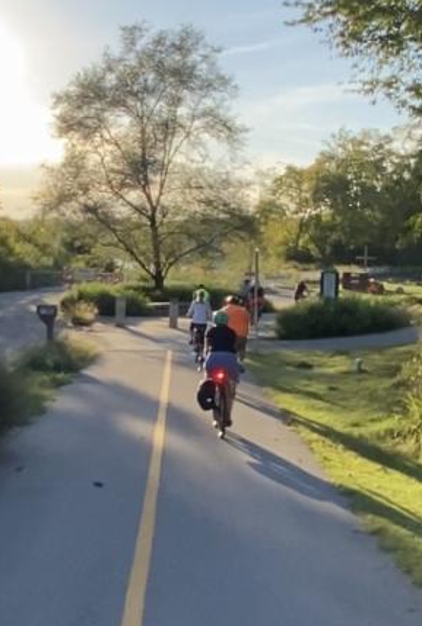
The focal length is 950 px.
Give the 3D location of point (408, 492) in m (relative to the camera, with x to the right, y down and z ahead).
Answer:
(2.07, 1.89, 10.23)

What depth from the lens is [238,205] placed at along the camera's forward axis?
181ft

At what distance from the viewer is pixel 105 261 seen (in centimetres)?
6304

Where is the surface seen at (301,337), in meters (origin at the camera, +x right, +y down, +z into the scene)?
(3.09, 0.85, 33.07)

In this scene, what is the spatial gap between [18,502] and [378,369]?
15626mm

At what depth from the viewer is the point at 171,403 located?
16644 millimetres

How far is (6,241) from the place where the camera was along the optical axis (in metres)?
72.8

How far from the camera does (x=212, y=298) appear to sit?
50.2 meters

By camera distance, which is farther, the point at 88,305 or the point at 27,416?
the point at 88,305

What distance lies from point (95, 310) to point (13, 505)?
1261 inches

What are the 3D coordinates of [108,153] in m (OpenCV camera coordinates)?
(-5.79, -9.02, 53.69)

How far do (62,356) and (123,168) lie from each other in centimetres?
3356

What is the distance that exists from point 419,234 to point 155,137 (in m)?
34.0

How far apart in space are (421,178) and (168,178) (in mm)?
31181

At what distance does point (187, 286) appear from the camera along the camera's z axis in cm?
5595

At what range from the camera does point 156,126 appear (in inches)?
2118

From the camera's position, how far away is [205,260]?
56521 mm

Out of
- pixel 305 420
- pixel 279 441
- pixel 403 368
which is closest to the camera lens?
pixel 279 441

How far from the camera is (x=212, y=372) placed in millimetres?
13005

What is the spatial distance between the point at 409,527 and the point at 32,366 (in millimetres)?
13193

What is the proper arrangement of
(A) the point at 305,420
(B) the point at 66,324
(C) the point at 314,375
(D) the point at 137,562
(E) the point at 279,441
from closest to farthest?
1. (D) the point at 137,562
2. (E) the point at 279,441
3. (A) the point at 305,420
4. (C) the point at 314,375
5. (B) the point at 66,324

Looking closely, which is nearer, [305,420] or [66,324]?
[305,420]

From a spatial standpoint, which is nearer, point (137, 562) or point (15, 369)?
point (137, 562)
